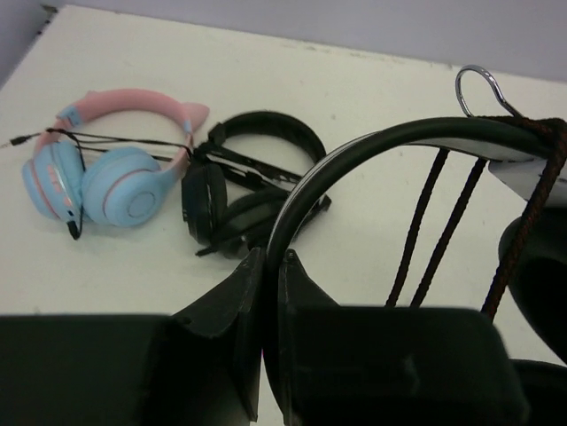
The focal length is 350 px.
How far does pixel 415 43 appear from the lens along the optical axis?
21.64 inches

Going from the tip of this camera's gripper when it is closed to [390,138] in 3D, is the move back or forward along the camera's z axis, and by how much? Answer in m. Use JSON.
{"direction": "back", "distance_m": 0.038}

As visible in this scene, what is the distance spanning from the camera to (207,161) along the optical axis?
40.5cm

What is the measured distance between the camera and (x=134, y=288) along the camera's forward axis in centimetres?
36.1

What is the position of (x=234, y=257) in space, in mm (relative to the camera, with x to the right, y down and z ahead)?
(-53, 41, 354)

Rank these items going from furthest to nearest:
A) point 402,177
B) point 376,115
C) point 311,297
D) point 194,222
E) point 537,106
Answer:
point 537,106, point 376,115, point 402,177, point 194,222, point 311,297

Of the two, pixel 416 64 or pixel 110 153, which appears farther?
pixel 416 64

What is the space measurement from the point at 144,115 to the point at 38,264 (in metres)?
0.226

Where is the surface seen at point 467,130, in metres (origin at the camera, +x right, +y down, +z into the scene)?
(0.060, -0.028, 0.113)

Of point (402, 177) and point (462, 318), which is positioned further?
point (402, 177)

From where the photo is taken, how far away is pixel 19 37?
538 millimetres

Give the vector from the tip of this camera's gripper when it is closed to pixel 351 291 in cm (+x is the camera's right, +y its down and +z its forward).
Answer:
(7.7, 6.4, 22.8)

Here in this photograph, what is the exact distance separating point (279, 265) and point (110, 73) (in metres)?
0.511

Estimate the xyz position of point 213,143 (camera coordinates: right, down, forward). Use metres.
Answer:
(-0.086, -0.087, 0.407)

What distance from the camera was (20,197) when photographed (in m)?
0.399

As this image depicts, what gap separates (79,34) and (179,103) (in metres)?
0.248

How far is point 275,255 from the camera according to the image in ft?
0.400

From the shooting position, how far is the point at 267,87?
513 millimetres

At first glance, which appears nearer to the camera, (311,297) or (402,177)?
(311,297)

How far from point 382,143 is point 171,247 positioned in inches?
12.67

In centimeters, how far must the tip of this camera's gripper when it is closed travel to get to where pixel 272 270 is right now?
2.8

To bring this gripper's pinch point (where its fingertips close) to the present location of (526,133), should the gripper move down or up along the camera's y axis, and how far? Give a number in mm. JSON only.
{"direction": "up", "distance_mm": 44}

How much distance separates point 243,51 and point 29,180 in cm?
36.0

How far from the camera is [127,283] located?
36.3cm

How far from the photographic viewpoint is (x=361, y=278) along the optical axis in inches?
15.18

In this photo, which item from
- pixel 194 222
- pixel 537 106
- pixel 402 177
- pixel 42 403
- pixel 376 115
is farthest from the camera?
pixel 537 106

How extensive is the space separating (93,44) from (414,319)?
644 mm
